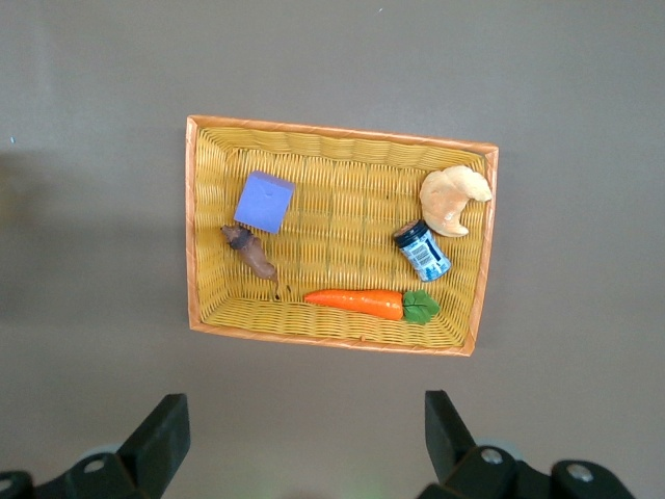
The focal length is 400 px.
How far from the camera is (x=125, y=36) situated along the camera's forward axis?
21.06 inches

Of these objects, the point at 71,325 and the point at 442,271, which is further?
the point at 71,325

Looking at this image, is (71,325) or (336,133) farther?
(71,325)

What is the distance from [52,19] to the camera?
53.2cm

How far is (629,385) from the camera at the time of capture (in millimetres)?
620

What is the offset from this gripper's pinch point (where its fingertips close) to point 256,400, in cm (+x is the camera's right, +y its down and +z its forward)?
(-11.2, 17.3, 46.0)

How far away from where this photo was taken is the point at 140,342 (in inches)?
23.91

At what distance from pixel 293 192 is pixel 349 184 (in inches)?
3.56

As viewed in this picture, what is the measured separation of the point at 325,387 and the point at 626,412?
1.558ft

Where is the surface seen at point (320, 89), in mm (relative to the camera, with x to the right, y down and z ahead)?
(-19, -220, 546)

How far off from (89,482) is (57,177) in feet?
1.966

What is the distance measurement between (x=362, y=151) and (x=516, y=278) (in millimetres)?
295

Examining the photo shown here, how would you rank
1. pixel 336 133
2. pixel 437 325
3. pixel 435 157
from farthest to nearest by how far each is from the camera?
1. pixel 437 325
2. pixel 435 157
3. pixel 336 133

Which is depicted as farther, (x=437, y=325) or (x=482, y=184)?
(x=437, y=325)

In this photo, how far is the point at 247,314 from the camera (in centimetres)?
56.8

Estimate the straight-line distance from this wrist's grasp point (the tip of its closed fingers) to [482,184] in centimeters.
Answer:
41.3

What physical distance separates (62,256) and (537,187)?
2.279ft

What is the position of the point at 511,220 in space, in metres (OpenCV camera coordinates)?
(0.254, -0.043, 0.576)

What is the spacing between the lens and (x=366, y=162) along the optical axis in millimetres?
556

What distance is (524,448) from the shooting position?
0.639m

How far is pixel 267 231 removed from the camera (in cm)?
51.8

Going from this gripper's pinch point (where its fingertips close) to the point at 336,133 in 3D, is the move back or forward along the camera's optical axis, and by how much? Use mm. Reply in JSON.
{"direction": "forward", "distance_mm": 329}

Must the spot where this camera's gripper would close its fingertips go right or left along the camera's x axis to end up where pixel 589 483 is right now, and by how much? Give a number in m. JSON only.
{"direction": "right", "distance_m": 0.069}

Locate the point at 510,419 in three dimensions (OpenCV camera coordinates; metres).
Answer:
(0.278, 0.266, 0.630)

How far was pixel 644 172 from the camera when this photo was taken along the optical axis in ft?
1.848

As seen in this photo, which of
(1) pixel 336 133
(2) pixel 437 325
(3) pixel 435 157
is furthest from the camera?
(2) pixel 437 325

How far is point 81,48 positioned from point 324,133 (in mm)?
357
